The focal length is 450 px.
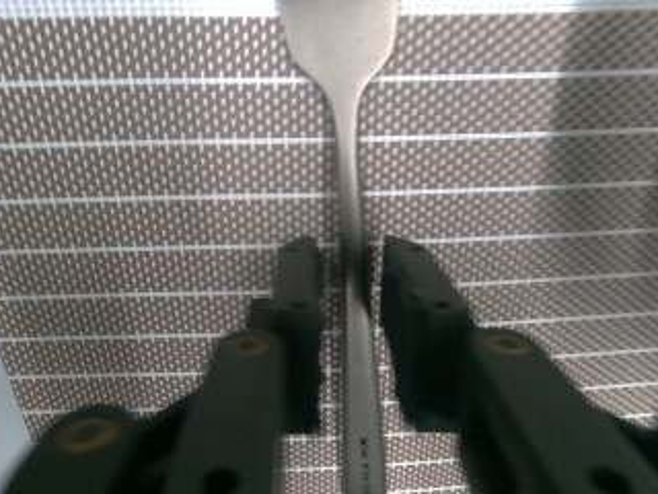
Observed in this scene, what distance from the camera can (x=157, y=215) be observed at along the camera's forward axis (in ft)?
0.349

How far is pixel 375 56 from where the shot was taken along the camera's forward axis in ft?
0.307

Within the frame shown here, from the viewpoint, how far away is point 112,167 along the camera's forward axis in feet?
0.330

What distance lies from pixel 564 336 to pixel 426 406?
74 millimetres

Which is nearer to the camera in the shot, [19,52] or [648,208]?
[19,52]

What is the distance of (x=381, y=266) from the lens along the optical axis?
0.099 m

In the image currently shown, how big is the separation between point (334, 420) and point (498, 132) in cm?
8.7

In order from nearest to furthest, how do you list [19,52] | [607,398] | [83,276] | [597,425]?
[597,425] → [19,52] → [83,276] → [607,398]

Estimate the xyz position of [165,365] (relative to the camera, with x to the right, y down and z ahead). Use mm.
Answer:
(-47, 34, 126)

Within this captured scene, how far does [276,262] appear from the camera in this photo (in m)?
0.114

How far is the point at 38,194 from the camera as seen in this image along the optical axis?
0.102 metres

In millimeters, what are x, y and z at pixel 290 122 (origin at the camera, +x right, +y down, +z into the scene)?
(-9, -28, 100)

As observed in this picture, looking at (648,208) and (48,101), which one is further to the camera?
(648,208)

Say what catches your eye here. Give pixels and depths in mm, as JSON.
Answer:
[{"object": "metal fork", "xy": [348, 194], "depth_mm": 104}]

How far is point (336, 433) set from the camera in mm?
131

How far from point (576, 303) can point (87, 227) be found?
0.429ft

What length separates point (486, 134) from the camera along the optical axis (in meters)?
0.104
